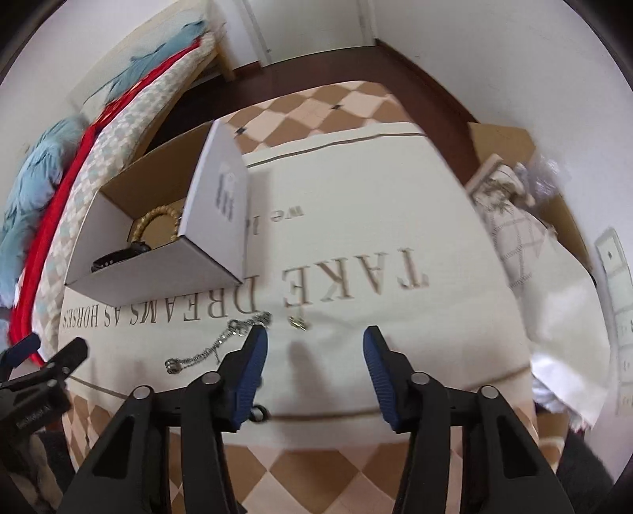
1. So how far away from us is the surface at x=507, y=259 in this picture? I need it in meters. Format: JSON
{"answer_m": 0.373}
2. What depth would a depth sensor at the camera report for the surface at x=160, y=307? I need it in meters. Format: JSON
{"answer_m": 0.186}
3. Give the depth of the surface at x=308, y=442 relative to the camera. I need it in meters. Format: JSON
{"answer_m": 0.123}
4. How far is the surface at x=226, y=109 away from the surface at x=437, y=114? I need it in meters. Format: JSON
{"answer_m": 1.199}
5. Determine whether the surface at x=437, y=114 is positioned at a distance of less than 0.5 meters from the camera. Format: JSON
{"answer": false}
